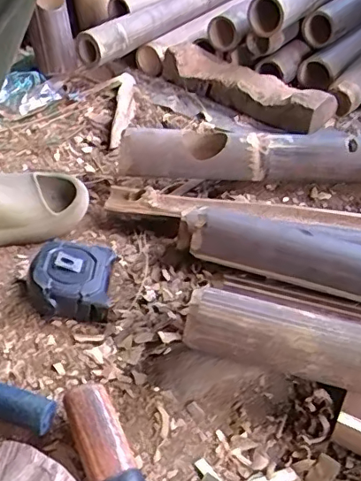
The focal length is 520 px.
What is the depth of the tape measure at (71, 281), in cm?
51.7
